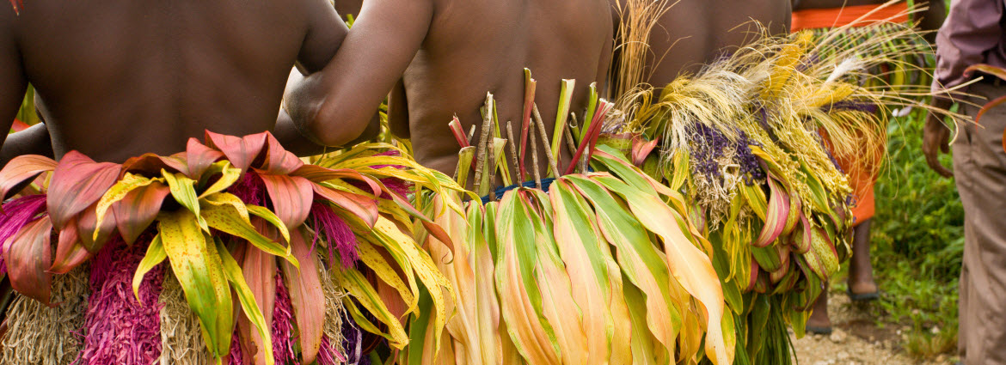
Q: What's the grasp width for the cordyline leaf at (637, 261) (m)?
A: 0.059
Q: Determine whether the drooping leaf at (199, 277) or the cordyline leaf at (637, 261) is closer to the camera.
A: drooping leaf
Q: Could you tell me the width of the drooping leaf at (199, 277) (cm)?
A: 5.3
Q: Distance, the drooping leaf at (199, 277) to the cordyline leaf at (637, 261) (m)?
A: 0.635
